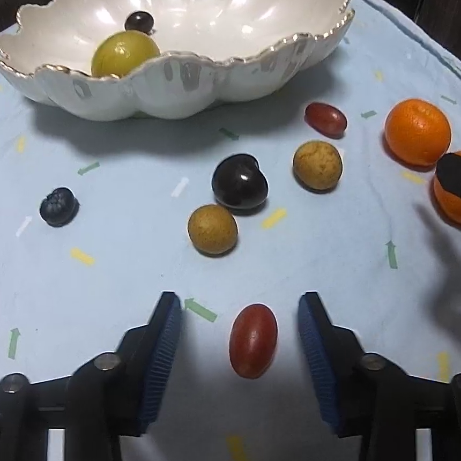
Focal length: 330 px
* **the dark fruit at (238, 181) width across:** 25 millimetres
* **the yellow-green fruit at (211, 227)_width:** 22 millimetres
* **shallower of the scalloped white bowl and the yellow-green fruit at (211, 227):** The yellow-green fruit
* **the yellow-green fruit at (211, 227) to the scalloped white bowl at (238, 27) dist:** 230 millimetres
